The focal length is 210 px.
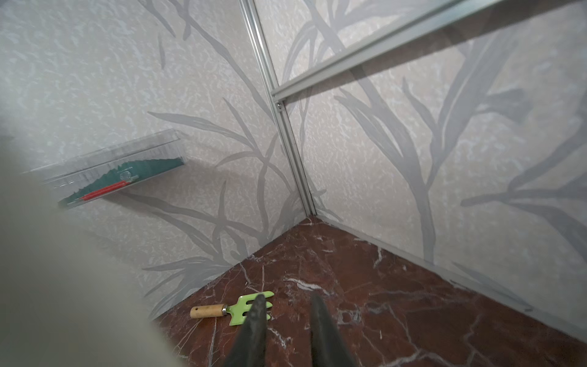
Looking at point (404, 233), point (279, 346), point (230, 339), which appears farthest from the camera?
point (404, 233)

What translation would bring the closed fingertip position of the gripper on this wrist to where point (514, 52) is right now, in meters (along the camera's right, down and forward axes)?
(0.252, -0.188, 0.133)

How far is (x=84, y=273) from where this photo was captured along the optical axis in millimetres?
485

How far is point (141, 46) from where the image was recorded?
482 mm

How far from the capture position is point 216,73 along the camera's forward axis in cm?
56.6

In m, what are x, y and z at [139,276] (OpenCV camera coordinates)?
(-0.385, 0.225, 0.538)

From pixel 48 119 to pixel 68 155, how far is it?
7.3 centimetres

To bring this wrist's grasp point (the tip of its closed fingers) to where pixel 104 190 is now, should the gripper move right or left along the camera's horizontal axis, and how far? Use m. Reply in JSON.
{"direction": "left", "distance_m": 0.349}

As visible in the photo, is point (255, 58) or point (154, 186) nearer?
point (154, 186)

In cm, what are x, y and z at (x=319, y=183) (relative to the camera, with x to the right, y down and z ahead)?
(10.3, -0.3, 65.8)

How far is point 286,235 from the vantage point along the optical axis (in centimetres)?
66.4

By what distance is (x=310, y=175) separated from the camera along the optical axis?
679 millimetres

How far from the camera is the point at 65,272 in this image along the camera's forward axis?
0.47m

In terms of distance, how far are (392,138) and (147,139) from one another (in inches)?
21.79

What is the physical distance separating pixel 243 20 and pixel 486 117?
603 millimetres

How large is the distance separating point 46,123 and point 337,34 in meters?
0.62

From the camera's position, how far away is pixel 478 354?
267 mm

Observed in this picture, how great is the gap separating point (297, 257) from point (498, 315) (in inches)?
14.79

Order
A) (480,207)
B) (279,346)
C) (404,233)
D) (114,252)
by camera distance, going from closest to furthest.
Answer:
(480,207)
(279,346)
(404,233)
(114,252)

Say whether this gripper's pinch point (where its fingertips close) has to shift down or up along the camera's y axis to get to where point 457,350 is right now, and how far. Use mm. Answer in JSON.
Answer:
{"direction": "down", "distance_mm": 157}

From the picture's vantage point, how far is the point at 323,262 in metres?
0.50

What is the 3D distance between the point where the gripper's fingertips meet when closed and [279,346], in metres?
0.34

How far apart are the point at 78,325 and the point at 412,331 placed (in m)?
0.72

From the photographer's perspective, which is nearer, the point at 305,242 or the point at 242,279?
the point at 242,279

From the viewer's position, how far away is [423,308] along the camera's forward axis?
0.34 meters

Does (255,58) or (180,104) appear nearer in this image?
(180,104)

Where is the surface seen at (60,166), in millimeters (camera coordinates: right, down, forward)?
(-483, -36, 438)
